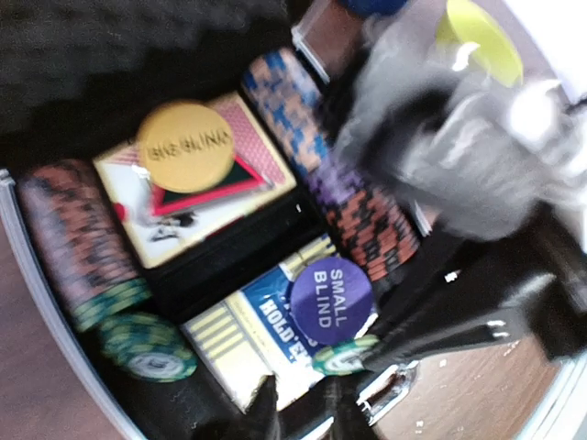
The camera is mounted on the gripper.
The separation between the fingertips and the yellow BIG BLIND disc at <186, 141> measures five inches.
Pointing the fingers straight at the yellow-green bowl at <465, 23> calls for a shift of seven inches to the right and eight inches up.
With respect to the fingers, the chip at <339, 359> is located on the right.
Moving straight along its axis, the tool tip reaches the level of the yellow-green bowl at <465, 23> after eleven inches.
